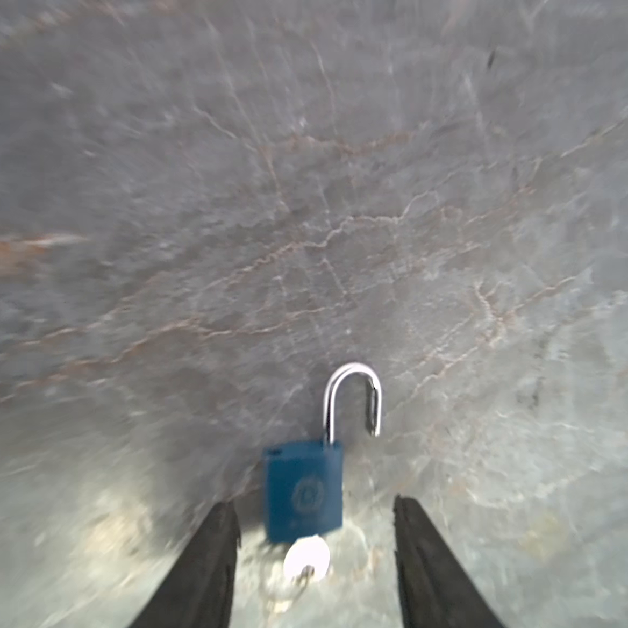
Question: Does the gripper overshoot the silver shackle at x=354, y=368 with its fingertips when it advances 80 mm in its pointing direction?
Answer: yep

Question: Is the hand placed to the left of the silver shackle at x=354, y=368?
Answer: yep

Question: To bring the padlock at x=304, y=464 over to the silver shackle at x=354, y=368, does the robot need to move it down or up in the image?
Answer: up

